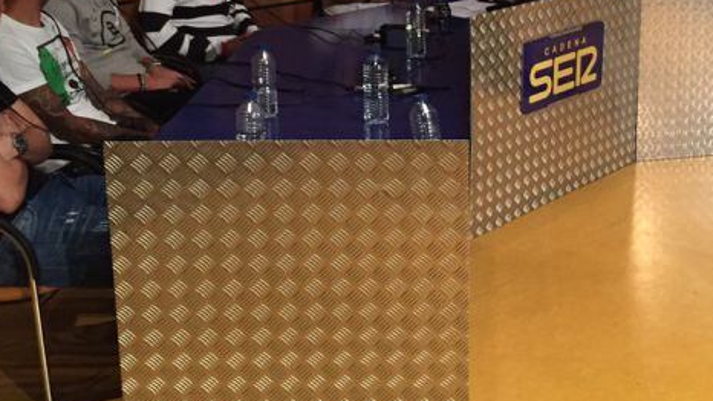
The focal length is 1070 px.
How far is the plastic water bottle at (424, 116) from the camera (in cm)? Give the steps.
Edges: (422, 93), (427, 140)
True size ≈ 12.4 cm
Size in the image = √((427 - 422)² + (140 - 93)²) = 47 px
Depth = focal length × true size / size in the image = 1070 × 12.4 / 47 = 282.3 cm
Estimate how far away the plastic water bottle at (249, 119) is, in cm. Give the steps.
Edges: (251, 97), (251, 141)
True size ≈ 11.4 cm
Size in the image = 141 - 97 = 44 px
Depth = focal length × true size / size in the image = 1070 × 11.4 / 44 = 277.2 cm
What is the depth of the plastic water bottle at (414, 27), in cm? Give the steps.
Edges: (416, 2), (416, 59)
True size ≈ 20.9 cm
Size in the image = 59 - 2 = 57 px
Depth = focal length × true size / size in the image = 1070 × 20.9 / 57 = 392.3 cm
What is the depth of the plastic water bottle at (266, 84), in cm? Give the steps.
Edges: (262, 48), (267, 119)
True size ≈ 22.3 cm
Size in the image = √((267 - 262)² + (119 - 48)²) = 71 px
Depth = focal length × true size / size in the image = 1070 × 22.3 / 71 = 336.1 cm
